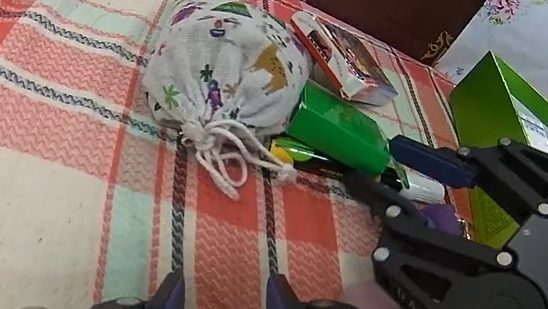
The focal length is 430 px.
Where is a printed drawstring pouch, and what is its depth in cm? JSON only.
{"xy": [229, 72], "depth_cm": 19.0}
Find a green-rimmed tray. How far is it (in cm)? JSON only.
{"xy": [506, 106], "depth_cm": 28.7}
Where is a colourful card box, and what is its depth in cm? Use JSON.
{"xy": [345, 57], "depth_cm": 25.0}
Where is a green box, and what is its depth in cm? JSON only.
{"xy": [336, 129], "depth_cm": 21.8}
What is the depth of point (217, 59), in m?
0.191
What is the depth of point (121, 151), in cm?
19.3
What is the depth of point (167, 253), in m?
0.175
